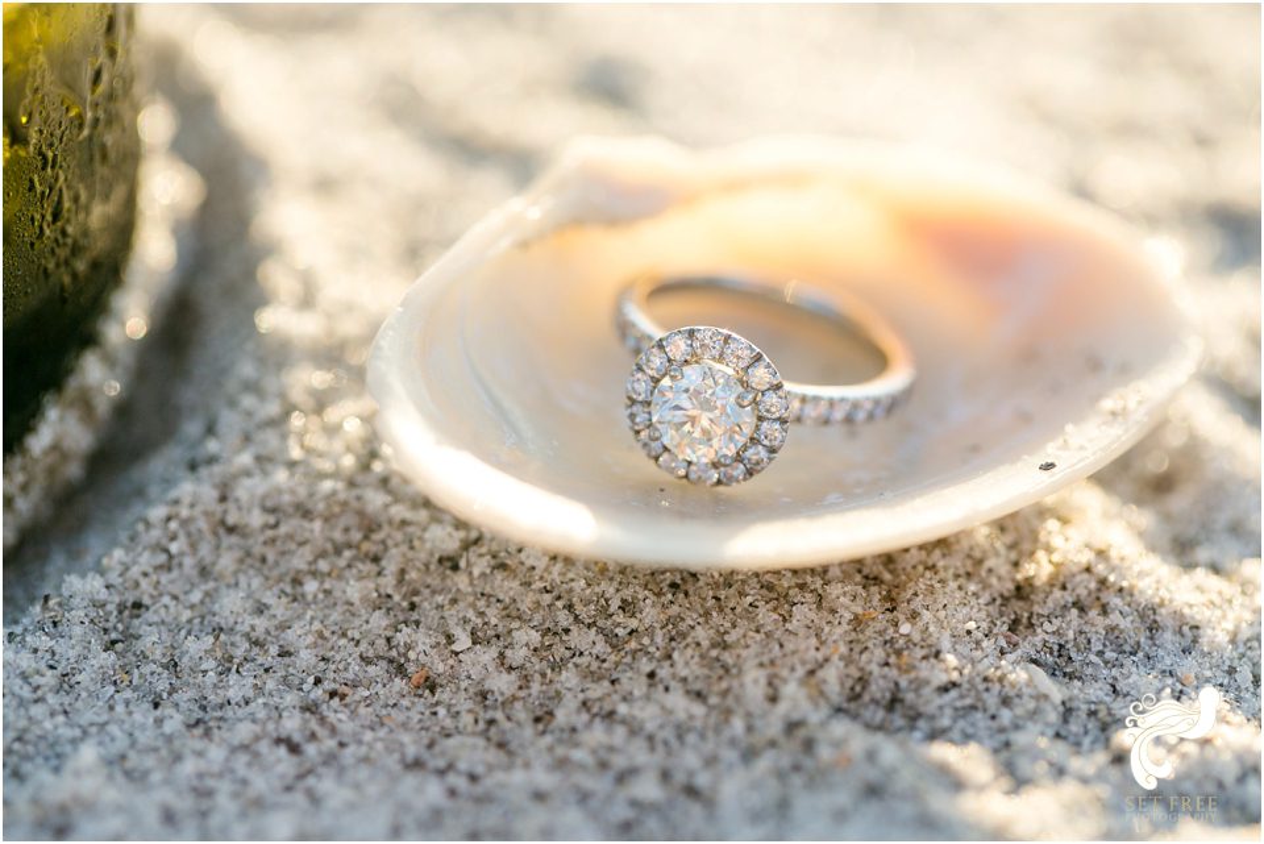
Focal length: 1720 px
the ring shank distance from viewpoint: 13 cm
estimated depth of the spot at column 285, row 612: 11 cm
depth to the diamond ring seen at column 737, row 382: 11 cm
